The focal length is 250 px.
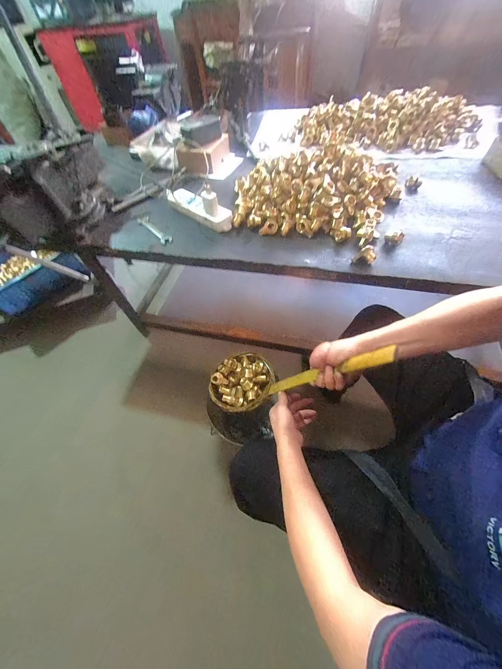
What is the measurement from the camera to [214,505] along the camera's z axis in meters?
1.218

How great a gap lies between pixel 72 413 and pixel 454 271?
65.14 inches

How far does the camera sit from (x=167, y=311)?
4.385 ft

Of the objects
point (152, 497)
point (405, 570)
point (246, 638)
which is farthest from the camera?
point (152, 497)

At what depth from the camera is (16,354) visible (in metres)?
1.266

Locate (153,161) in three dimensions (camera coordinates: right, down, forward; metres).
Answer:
(-0.325, -0.575, 0.819)

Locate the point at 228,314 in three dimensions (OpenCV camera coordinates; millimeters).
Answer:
(-129, -119, 1446)

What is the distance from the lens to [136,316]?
3.527 feet

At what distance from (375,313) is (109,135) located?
1.203 meters

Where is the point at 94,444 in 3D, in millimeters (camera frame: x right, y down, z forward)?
(-794, 559, 1252)

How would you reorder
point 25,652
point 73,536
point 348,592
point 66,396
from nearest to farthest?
point 348,592 < point 25,652 < point 73,536 < point 66,396

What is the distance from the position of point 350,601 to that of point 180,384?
944 millimetres

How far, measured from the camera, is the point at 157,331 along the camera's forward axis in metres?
1.107

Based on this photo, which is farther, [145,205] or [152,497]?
[152,497]

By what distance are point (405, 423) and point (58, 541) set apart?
1269 millimetres

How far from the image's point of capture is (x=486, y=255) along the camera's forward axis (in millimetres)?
502

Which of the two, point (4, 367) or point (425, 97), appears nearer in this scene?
point (425, 97)

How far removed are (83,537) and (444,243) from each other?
1533 mm

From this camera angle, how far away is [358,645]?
216 millimetres

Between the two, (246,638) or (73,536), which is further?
(73,536)

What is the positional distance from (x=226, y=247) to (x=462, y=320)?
46.0 cm

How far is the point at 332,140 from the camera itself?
59.4 centimetres

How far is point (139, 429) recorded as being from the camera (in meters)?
1.389
